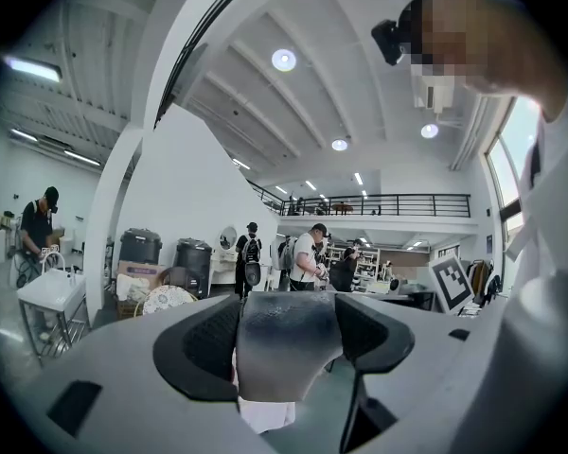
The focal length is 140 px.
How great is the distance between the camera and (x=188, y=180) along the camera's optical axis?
2520 millimetres

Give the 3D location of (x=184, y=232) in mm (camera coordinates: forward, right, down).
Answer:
(2514, -1980, 102)

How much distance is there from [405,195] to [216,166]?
19.928 ft

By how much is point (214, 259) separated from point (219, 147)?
2.557 meters

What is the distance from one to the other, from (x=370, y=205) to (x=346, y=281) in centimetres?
391.6

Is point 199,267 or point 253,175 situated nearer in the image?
point 199,267

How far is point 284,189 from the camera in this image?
980.4 cm

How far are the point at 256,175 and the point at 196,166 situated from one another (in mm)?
6850

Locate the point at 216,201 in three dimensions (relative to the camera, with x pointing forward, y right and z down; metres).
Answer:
(3.037, -1.526, -0.568)

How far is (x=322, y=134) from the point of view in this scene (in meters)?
5.587

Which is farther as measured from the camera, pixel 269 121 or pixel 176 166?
pixel 269 121

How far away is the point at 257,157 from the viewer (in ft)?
25.614

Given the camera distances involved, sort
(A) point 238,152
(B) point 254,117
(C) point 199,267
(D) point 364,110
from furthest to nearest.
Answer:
(A) point 238,152 > (B) point 254,117 > (D) point 364,110 > (C) point 199,267

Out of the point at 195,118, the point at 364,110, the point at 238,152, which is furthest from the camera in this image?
the point at 238,152

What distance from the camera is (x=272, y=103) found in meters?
4.411

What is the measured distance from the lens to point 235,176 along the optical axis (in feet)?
11.137

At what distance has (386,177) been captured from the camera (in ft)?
16.787

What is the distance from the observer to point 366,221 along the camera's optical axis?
4.718 m

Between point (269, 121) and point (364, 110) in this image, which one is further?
point (269, 121)

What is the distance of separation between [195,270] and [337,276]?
8.541ft

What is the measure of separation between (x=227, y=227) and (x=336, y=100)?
5162 mm

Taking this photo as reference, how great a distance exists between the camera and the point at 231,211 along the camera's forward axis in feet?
11.030

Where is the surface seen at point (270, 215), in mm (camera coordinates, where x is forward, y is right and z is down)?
(4463, -430, -374)
